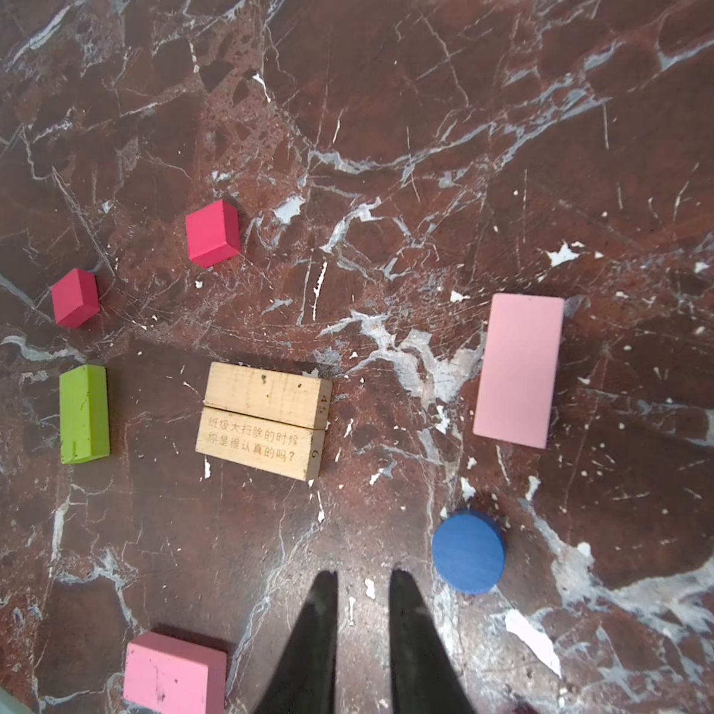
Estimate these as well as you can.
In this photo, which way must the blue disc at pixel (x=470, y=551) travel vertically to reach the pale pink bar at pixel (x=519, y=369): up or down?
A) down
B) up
B)
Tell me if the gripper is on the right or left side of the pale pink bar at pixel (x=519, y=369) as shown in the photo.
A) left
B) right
A)
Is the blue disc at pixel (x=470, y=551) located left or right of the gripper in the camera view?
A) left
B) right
B)
